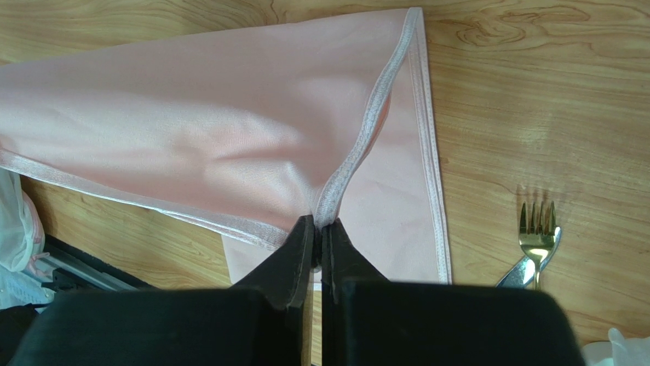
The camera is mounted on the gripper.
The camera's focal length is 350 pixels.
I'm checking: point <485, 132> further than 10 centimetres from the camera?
Yes.
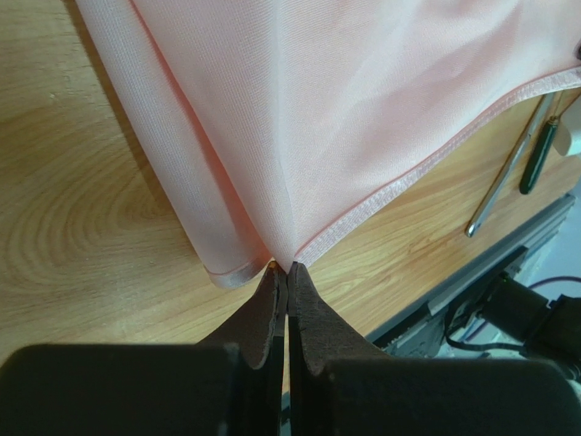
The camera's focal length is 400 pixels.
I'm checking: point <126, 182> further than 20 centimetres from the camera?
No.
